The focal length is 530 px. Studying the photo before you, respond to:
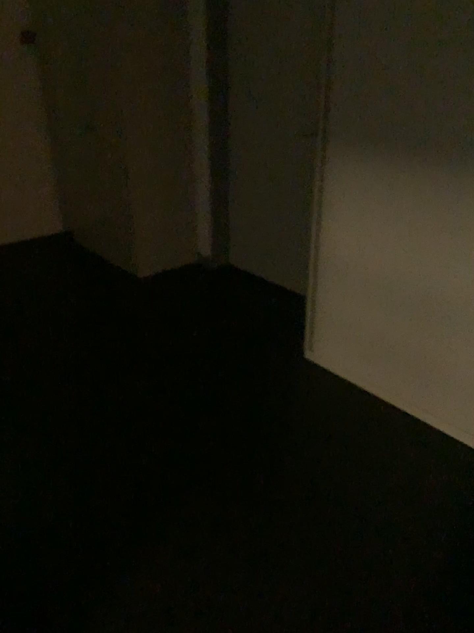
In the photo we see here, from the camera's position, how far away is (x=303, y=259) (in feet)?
11.0

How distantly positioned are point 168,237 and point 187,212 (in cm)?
23

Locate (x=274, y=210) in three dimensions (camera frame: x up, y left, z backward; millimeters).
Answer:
(634, -243, -3400)

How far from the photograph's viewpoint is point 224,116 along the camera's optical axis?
3.46 metres

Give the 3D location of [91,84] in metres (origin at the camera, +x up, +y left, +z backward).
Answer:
(1.45, 0.93, -3.42)

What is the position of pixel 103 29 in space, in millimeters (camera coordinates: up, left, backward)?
(1644, 778, -3129)

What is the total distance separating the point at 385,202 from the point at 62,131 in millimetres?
2869

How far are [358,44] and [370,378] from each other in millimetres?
1382

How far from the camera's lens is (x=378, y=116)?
2.01m

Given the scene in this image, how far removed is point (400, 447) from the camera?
2111 mm

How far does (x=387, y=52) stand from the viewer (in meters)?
1.91

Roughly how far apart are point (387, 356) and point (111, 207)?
227 cm

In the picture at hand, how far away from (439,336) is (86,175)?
9.24ft

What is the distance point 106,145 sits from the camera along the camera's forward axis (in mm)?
3520

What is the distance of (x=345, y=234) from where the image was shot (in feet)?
7.56

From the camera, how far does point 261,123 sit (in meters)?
3.26

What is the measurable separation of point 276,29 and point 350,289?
1.59 meters

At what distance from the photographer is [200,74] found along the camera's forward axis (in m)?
3.38
